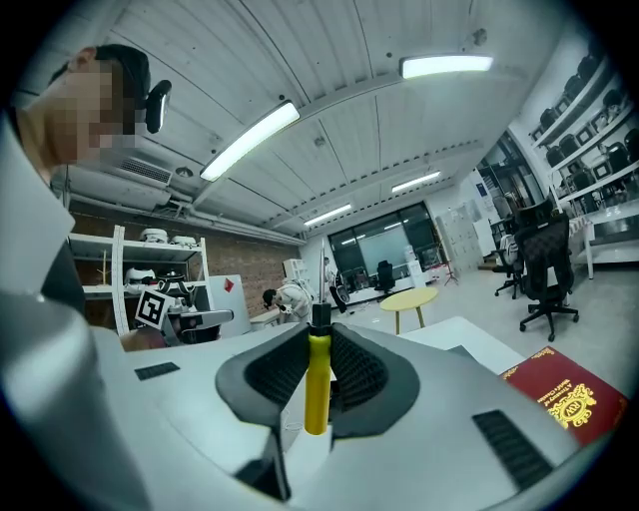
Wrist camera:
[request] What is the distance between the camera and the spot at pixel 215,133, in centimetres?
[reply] 123.0 cm
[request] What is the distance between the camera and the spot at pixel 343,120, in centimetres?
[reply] 157.6 cm
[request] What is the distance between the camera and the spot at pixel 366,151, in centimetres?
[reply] 223.3 cm
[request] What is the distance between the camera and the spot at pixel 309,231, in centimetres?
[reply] 520.3 cm
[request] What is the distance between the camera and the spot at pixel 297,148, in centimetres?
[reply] 187.7 cm
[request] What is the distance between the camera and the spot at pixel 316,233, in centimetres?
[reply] 520.3 cm
